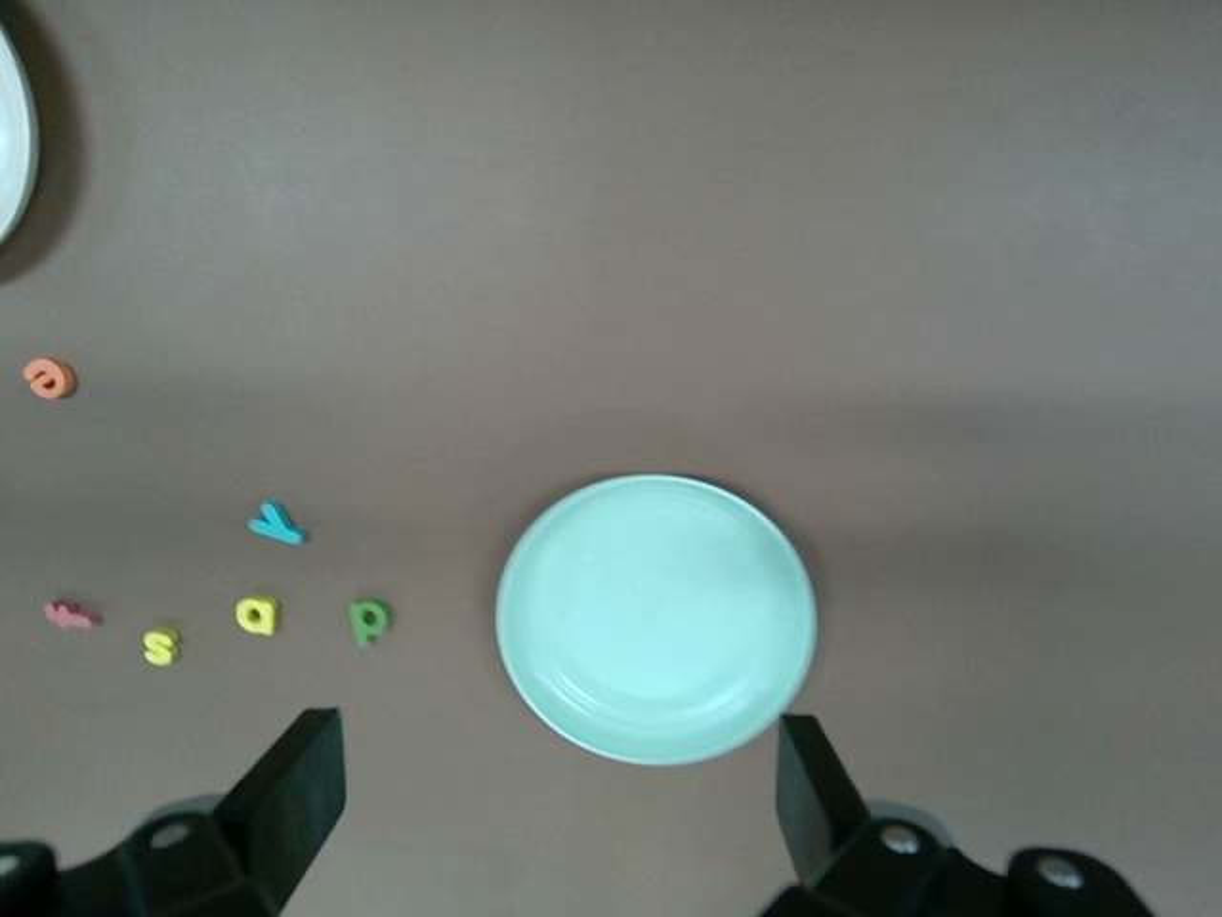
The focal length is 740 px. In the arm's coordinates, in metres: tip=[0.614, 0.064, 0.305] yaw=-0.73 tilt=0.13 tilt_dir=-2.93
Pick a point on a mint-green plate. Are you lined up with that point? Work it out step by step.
Mint-green plate: at (655, 616)
Where the gripper would land: (630, 450)
Gap right in the image ~ 0.016 m
Gap up in the image ~ -0.111 m
Image right, in the arm's axes = (cos(yaw), sin(yaw)) = (cos(-0.73), sin(-0.73)) = (0.745, -0.667)
Image up, in the arm's axes = (-sin(yaw), cos(yaw)) = (0.667, 0.745)
Move = gap right * image right + gap up * image up = 0.016 * (0.745, -0.667) + (-0.111) * (0.667, 0.745) = (-0.062, -0.093) m
Target = tip + move = (0.614, 0.064) + (-0.062, -0.093) = (0.552, -0.029) m
Distance to move = sqrt((-0.062)**2 + (-0.093)**2) = 0.112 m
Lined up (within 0.02 m)? 0.112 >= 0.02, so no
